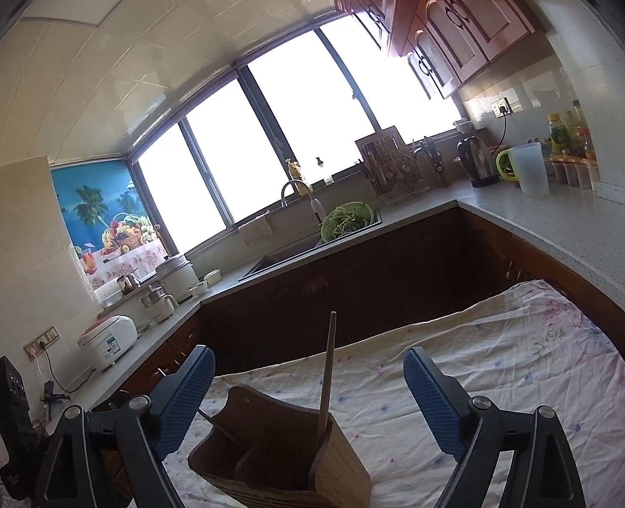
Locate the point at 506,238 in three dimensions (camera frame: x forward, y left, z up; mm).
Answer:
(597, -551, 57)

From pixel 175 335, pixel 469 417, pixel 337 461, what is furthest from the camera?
pixel 175 335

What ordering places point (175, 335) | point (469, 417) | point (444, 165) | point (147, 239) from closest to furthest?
point (469, 417), point (175, 335), point (444, 165), point (147, 239)

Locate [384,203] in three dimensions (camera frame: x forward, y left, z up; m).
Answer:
(1.484, -0.418, 0.302)

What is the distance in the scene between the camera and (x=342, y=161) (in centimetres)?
171.9

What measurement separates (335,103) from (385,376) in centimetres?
177.3

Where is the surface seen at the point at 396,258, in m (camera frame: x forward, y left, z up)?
(1.114, -0.368, -0.018)

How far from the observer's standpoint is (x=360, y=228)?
129.9 centimetres

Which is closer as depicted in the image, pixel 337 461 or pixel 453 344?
pixel 337 461

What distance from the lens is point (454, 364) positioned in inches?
12.60

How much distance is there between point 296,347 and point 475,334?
1146mm

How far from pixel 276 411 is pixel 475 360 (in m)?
0.291

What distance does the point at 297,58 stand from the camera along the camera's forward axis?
61.45 inches

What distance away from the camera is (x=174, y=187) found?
6.753ft

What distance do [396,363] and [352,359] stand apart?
0.263 ft

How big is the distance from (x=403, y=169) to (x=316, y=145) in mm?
685

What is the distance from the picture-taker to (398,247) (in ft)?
3.598

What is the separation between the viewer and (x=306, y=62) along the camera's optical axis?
1.561m

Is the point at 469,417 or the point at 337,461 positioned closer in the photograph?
the point at 469,417

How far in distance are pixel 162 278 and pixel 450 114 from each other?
2297mm

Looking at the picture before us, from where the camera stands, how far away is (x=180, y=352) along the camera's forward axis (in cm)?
113.7

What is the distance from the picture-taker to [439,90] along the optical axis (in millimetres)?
1091
